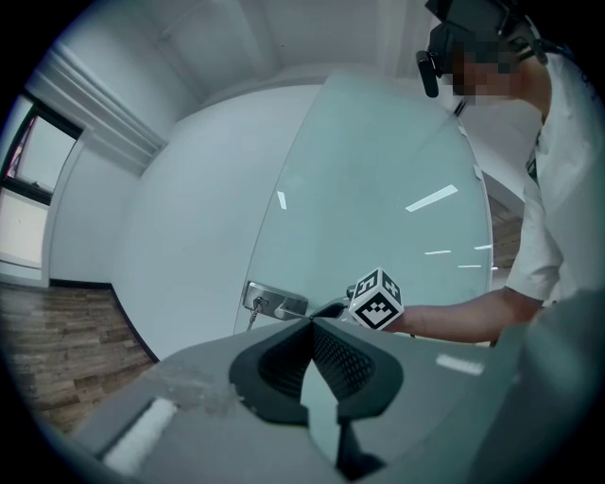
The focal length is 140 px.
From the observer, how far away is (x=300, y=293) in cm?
42.9

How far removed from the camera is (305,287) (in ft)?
1.413

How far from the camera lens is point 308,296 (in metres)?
0.426

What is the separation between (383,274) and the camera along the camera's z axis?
0.228 m

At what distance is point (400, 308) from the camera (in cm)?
18.9
